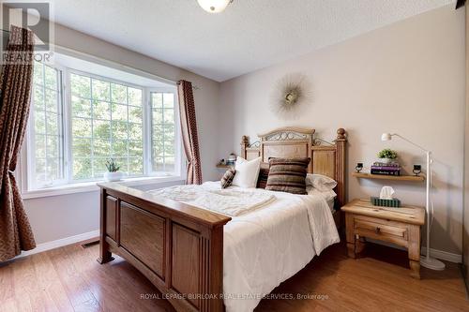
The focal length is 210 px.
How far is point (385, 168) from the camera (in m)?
2.244
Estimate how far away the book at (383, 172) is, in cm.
224.5
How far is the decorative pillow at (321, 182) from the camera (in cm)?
258.0
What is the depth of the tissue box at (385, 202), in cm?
216.0
